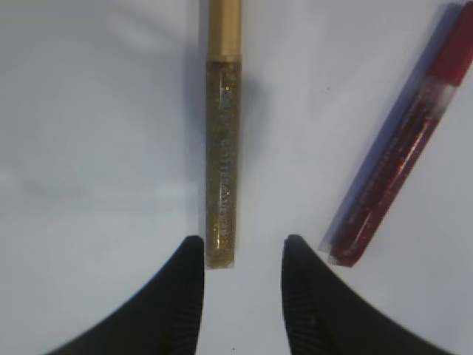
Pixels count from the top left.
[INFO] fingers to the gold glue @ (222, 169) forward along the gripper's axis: 4.2 centimetres
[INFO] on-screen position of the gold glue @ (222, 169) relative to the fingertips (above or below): above
